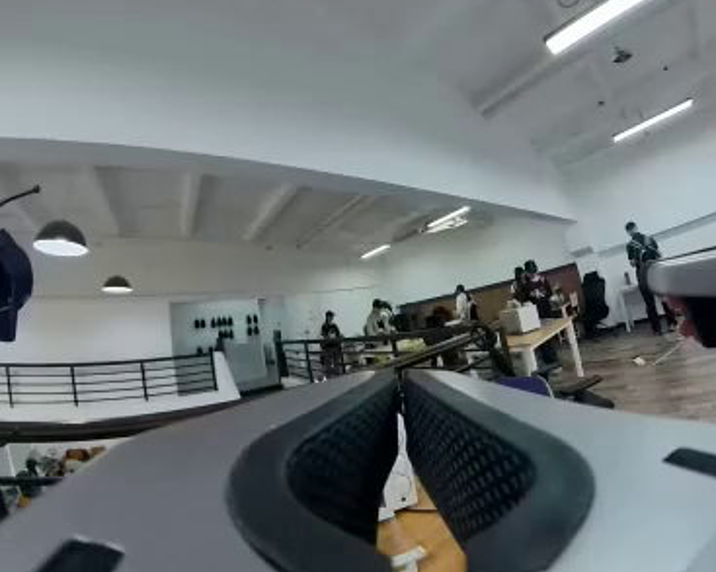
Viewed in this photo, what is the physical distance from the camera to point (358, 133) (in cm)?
175.1

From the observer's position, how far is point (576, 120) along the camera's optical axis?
309.5cm

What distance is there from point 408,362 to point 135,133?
5.985 ft

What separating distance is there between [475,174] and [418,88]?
0.97 meters

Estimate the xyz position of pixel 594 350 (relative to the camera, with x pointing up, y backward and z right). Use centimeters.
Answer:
(-104.2, -335.4, 320.0)

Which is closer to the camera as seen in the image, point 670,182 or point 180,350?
point 670,182

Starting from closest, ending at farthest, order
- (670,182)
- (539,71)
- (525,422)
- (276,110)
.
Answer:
(525,422) < (276,110) < (539,71) < (670,182)

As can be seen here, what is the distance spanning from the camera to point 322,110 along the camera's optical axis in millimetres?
1626

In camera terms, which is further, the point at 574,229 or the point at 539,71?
the point at 574,229

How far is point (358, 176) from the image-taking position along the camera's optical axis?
66.49 inches

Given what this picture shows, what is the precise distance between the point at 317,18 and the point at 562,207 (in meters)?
4.13

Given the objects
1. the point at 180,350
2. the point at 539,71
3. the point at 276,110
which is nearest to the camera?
the point at 276,110

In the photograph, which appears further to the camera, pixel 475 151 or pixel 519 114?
pixel 519 114

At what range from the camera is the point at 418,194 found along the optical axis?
2.08 meters

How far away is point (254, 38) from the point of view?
1424 millimetres

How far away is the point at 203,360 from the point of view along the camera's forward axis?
5.64m

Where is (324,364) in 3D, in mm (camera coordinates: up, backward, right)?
(-1419, -5441, -609)

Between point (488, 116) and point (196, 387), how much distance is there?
6527 mm

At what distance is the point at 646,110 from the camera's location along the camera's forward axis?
8.665 ft

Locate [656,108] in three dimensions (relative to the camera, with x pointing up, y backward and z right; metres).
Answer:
(2.516, -2.541, 4.496)

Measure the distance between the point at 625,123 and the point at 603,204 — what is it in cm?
139.0

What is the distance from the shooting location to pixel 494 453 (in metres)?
0.07

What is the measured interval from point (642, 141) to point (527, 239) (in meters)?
2.67
